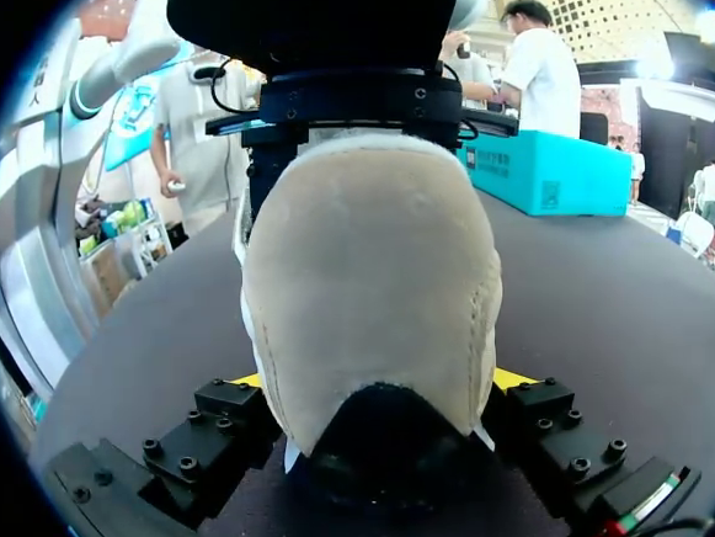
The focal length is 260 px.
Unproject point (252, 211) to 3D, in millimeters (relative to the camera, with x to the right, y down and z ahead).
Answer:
(-51, -28, 117)

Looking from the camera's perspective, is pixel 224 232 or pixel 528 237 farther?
pixel 224 232

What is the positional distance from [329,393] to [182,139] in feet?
3.650

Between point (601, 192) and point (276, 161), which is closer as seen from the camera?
point (276, 161)

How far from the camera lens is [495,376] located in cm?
8.5

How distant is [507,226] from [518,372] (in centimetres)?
25.5

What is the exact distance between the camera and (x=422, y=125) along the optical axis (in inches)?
3.39

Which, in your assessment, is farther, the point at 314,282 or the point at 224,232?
the point at 224,232

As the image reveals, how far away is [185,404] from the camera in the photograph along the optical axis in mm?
125

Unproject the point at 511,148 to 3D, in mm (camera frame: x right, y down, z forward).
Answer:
(259, -212, 355)

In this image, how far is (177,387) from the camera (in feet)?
0.450

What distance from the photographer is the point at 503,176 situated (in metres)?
0.402

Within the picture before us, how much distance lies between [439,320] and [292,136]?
0.093 metres

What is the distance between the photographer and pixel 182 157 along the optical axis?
772 mm

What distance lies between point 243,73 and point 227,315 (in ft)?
3.888

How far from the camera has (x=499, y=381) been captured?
81 millimetres

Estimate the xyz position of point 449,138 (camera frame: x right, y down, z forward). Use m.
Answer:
(0.035, -0.051, 0.087)

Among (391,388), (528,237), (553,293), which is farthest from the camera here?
(528,237)

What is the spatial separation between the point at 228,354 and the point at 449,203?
179 millimetres

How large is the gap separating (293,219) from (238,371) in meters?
0.140

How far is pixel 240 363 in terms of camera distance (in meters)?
0.157

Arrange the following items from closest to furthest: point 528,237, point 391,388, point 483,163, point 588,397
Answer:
point 391,388
point 588,397
point 528,237
point 483,163

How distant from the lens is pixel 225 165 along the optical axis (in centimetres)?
90.6
